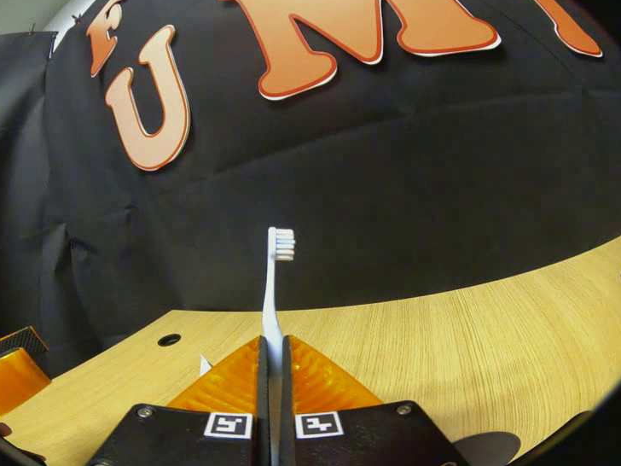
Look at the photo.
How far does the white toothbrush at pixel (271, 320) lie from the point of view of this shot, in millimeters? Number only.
151
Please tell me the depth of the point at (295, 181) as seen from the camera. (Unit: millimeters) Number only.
400
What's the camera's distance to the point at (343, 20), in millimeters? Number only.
262
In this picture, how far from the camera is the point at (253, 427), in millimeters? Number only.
64
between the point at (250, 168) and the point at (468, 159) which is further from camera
point at (250, 168)
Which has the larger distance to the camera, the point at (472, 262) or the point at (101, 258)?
point at (101, 258)
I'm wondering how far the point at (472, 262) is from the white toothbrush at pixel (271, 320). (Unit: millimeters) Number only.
347
